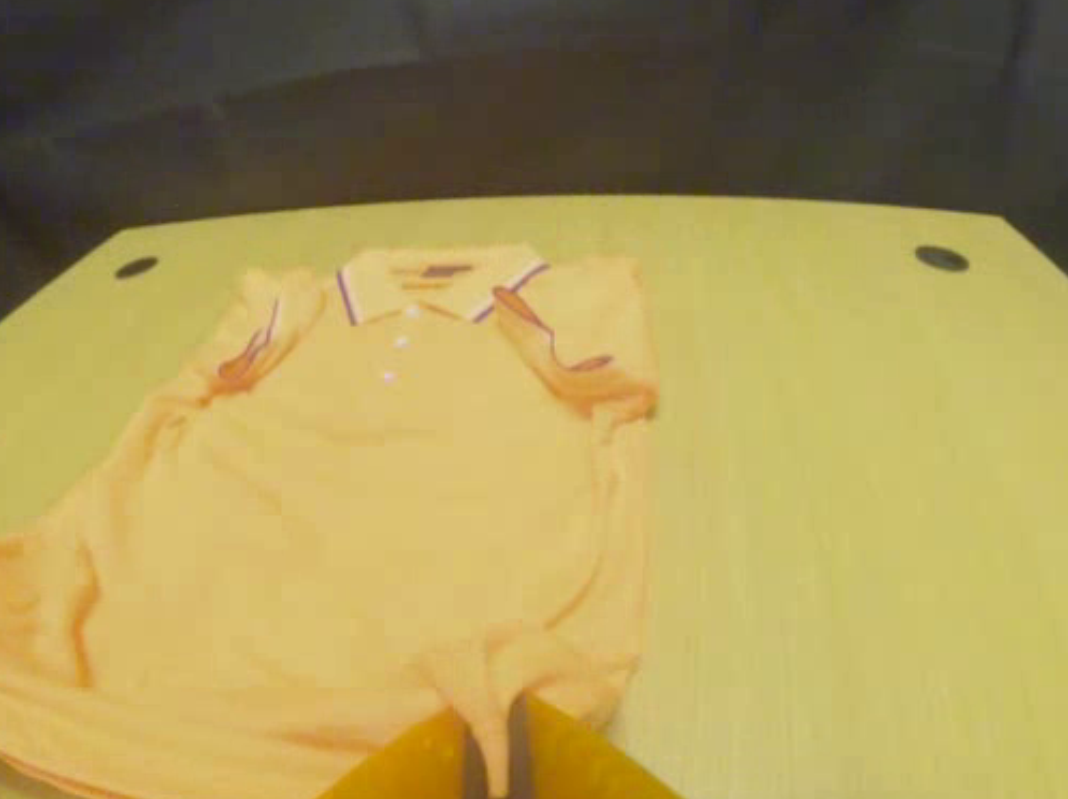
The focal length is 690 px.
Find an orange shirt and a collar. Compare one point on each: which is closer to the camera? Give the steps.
Orange shirt: at (329, 563), depth ~ 32.3 cm
Collar: at (445, 280), depth ~ 55.6 cm
Comparison: 32.3 < 55.6
Closer: orange shirt
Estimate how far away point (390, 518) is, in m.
0.345
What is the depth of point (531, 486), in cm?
35.7
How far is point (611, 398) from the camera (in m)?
0.388
